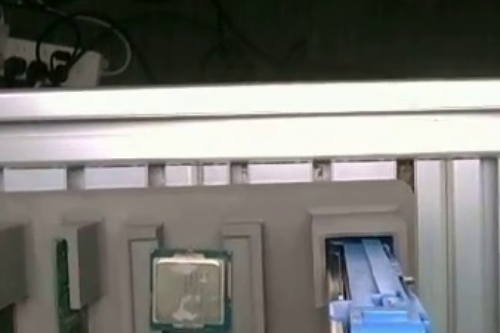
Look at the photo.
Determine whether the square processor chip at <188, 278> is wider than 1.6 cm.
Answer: Yes.
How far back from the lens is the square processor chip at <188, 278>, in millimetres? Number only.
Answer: 261
